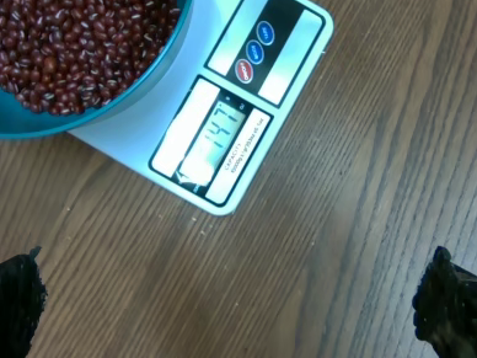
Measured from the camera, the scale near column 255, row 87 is 25.6 centimeters away.
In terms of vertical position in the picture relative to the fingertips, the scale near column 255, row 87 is further up.
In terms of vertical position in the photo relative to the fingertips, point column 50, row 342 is further down.
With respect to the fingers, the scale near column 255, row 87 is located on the right.
